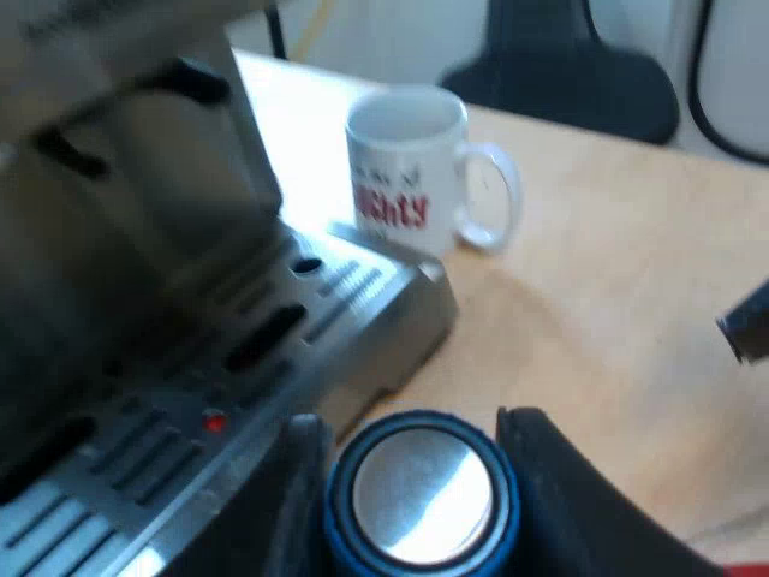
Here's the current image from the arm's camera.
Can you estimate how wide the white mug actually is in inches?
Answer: The breadth of the white mug is about 4.1 in.
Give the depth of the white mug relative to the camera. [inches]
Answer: The distance from the camera to the white mug comes out to 17.4 in.
